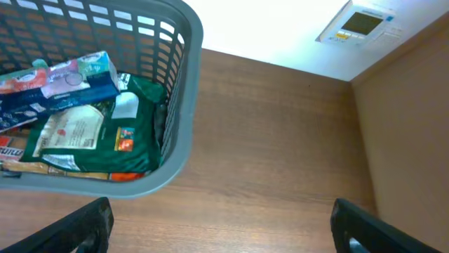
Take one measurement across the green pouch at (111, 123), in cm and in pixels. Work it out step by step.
True size: about 21.3 cm
Edge pixels: (37, 122), (153, 124)
Size in the image = sqrt((153 - 37)^2 + (124 - 122)^2) = 116 px
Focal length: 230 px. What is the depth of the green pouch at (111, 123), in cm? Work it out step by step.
Depth = focal length * true size / size in the image = 230 * 21.3 / 116 = 42.2 cm
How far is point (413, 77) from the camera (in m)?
0.596
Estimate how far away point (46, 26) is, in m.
0.391
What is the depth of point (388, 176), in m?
0.619
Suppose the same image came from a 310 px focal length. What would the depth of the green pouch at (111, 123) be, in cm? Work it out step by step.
Depth = focal length * true size / size in the image = 310 * 21.3 / 116 = 56.9 cm
